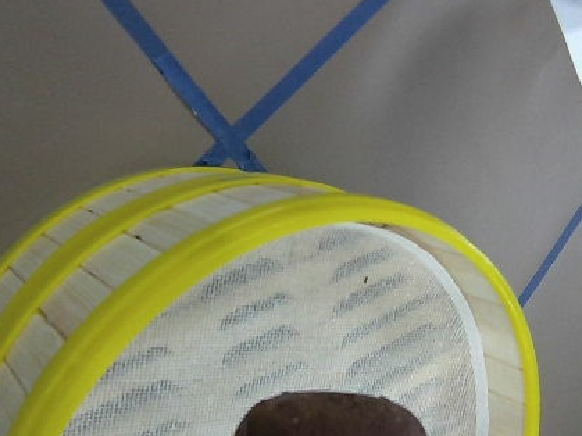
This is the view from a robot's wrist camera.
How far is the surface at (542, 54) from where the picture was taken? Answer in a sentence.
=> Along the camera's viewing axis, the surface at (542, 54) is 46.3 cm out.
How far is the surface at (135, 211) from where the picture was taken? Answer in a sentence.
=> The z-distance from the camera to the surface at (135, 211) is 25.8 cm.
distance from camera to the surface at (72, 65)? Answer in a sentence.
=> The surface at (72, 65) lies at roughly 28.9 cm from the camera.
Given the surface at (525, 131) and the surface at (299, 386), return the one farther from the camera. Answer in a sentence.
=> Of the surface at (525, 131) and the surface at (299, 386), the more remote from the camera is the surface at (525, 131).
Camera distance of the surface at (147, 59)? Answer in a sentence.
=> Judging by eye, the surface at (147, 59) is 30.7 cm from the camera.
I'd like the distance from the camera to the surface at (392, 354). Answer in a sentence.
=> The camera is separated from the surface at (392, 354) by 28.6 cm.
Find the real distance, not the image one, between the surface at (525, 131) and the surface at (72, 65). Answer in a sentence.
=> The surface at (525, 131) and the surface at (72, 65) are 31.5 cm apart.
